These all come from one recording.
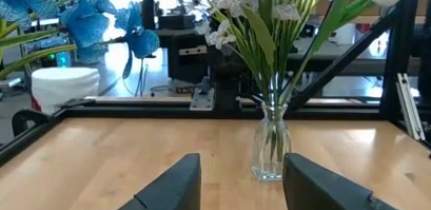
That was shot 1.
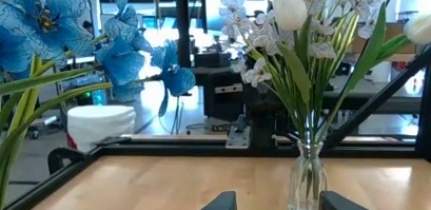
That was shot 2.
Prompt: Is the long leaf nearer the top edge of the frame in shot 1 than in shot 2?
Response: yes

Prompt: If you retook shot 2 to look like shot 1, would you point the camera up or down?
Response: down

